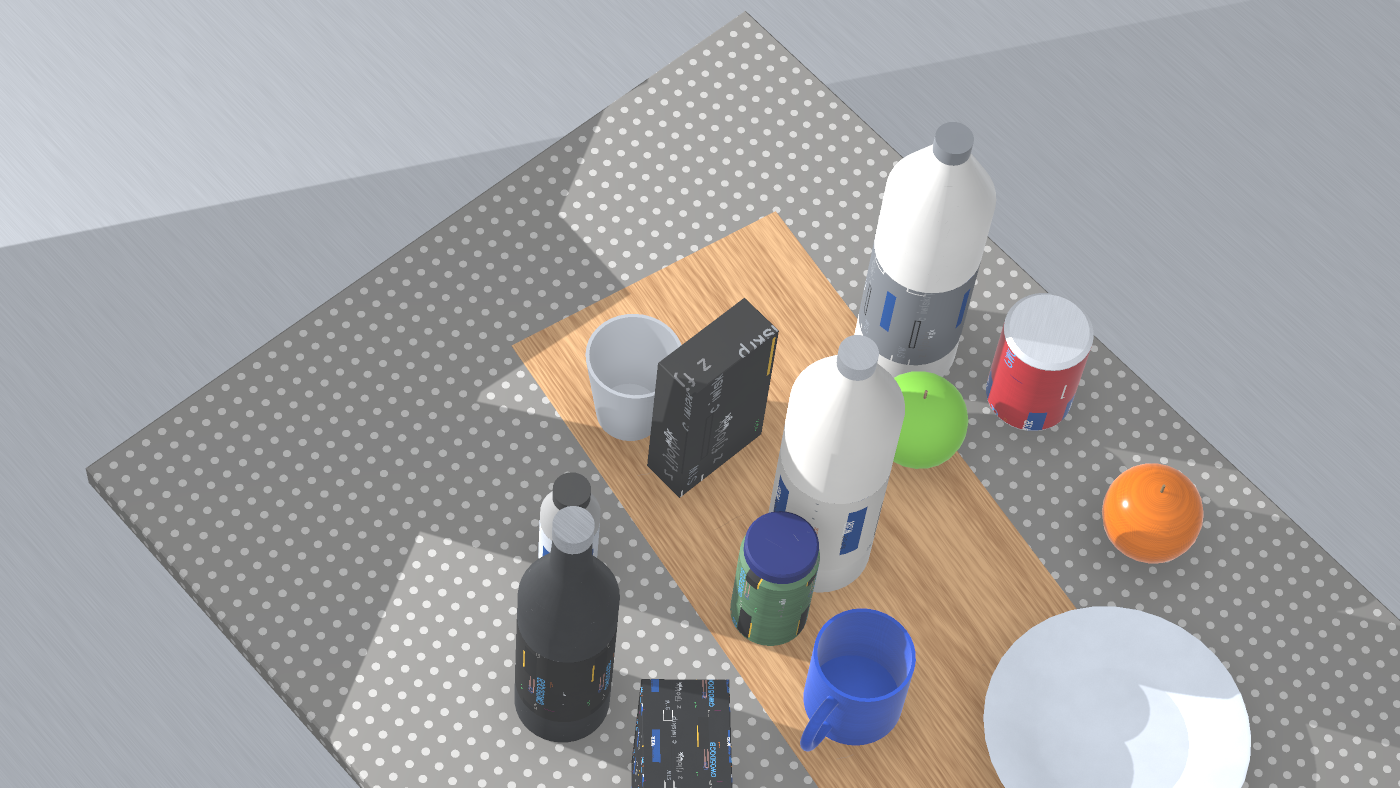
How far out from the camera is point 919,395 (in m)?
2.540

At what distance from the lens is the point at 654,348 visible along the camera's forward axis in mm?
2563

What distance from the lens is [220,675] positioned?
3367 mm

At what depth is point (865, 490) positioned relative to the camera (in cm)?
238.5

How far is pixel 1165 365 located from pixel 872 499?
4.280ft

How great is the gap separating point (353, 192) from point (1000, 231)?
774mm

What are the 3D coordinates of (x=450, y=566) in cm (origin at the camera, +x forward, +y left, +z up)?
(251.8, 20.2, -14.0)

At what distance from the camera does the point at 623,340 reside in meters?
2.561

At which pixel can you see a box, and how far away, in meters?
[711, 397], 2.448 meters

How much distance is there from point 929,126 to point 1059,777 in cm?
147.4

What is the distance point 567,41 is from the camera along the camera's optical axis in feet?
12.522

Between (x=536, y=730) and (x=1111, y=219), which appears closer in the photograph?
(x=536, y=730)

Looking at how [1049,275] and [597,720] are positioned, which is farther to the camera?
[1049,275]

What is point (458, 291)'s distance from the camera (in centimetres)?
264.8

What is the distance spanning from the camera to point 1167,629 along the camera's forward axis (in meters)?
2.508

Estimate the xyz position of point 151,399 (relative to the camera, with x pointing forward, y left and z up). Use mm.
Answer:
(3530, 624, -6)

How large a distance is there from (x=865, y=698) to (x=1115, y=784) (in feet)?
0.737

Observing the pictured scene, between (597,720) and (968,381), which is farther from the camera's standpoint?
(968,381)
